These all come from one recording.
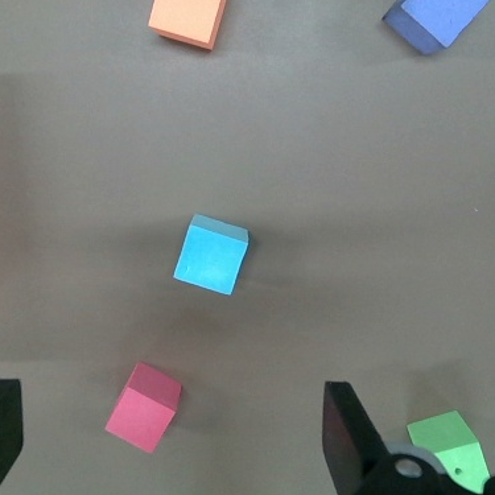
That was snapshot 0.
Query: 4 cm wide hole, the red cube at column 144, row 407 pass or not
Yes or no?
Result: No.
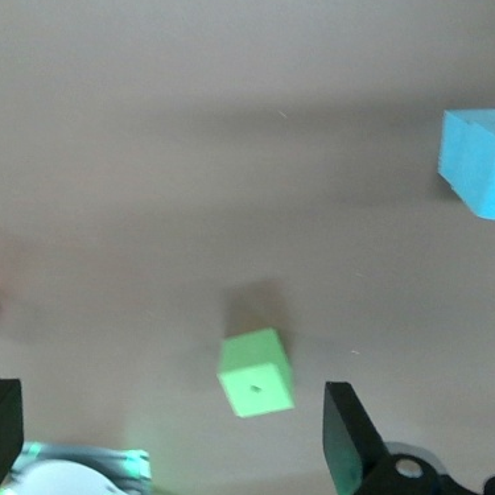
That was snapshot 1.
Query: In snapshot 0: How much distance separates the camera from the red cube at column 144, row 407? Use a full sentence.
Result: The z-distance from the camera to the red cube at column 144, row 407 is 54 cm.
